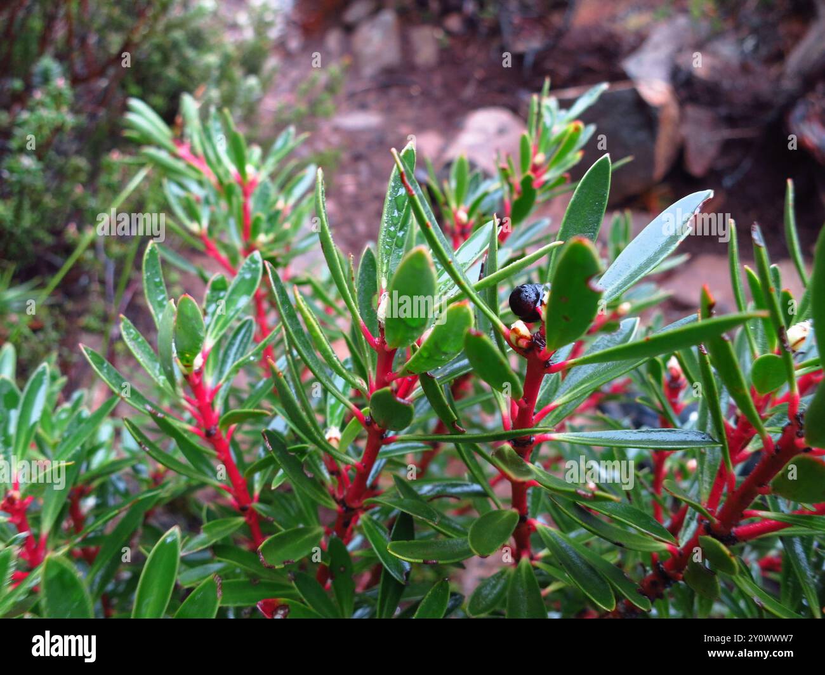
Q1. Give me the direct distance from pixel [601, 66] to the narrow lance-shaped leaf at pixel [666, 340]. Round it.
A1. Roughly 75 centimetres

Q2. What is the Euclidean distance between the rock at pixel [487, 137] and pixel [364, 202]? Round it.
A2. Roughly 13 centimetres

Q3. Tell me the distance from the viewpoint to the rock at pixel [487, 137]. Round it.
A3. Roughly 76 centimetres

Q4. Let me know the depth of the narrow lance-shaped leaf at pixel [666, 340]. Round it.
A4. Roughly 16 centimetres

Q5. How far does the camera sit from pixel [235, 167]? Round it.
A5. Roughly 29 centimetres

Q6. Pixel [601, 66] — depth? Round it.
A6. Roughly 84 centimetres

